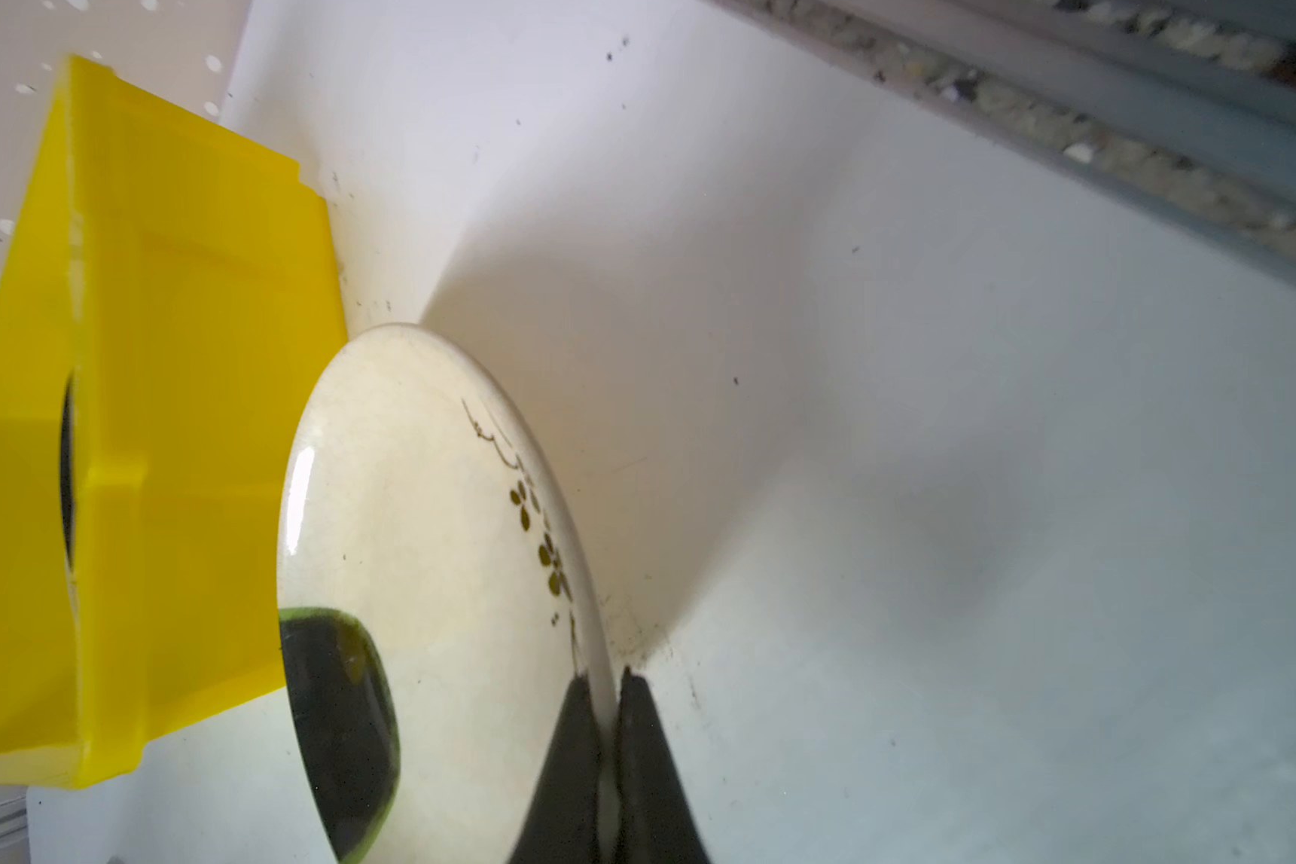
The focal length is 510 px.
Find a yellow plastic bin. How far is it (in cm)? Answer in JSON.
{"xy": [171, 289], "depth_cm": 18.3}
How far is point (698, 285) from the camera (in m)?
0.145
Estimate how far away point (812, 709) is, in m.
0.123
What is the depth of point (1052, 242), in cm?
10.2
